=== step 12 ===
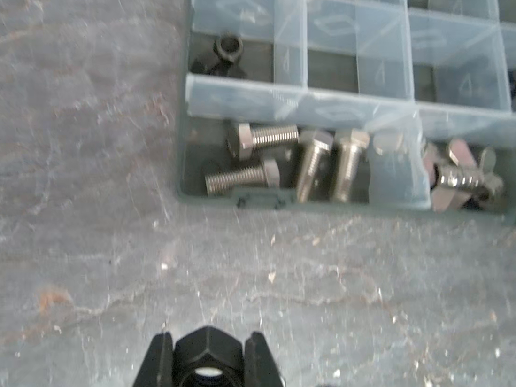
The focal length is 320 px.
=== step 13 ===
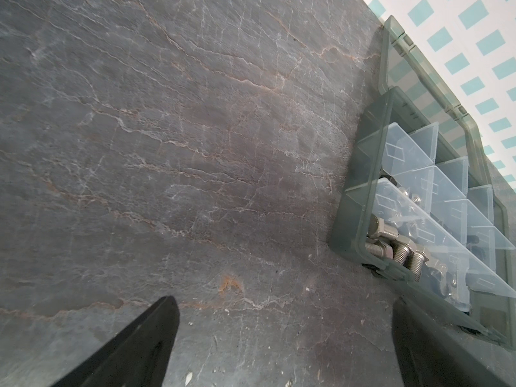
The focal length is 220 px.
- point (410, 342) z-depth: 7.3 centimeters.
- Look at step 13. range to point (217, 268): 17.3 centimeters.
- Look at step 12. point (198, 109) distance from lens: 21.6 centimeters.
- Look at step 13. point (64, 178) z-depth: 14.8 centimeters.
